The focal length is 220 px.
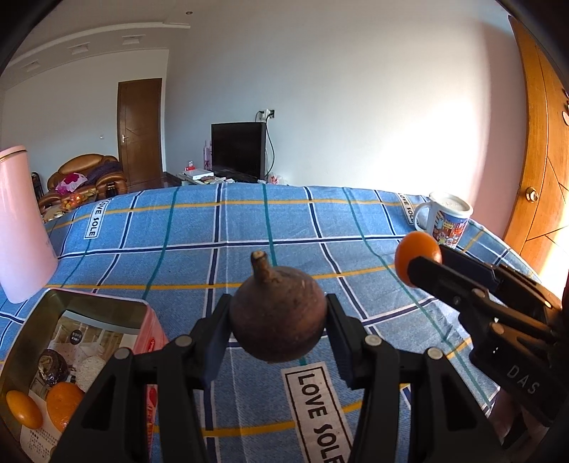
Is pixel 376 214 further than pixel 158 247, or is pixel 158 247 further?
pixel 376 214

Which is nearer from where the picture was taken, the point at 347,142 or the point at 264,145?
the point at 347,142

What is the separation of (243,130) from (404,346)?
1.704m

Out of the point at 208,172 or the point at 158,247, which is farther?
the point at 208,172

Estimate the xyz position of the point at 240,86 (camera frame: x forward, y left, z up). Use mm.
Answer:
(1605, 351, 1448)

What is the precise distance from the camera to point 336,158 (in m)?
1.239

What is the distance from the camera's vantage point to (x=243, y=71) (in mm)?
1501

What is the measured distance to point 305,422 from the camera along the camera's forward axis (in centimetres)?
11.3

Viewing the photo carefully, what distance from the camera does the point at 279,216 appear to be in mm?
344

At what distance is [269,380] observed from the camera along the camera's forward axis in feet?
0.470

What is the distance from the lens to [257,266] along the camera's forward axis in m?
0.089

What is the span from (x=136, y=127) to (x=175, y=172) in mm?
1287

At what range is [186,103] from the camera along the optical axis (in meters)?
2.467

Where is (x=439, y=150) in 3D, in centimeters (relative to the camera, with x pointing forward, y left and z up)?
(77.2, -78.6, 45.7)

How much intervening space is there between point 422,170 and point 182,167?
326.7cm

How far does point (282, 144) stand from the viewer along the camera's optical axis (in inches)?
59.40

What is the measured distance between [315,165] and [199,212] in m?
1.208
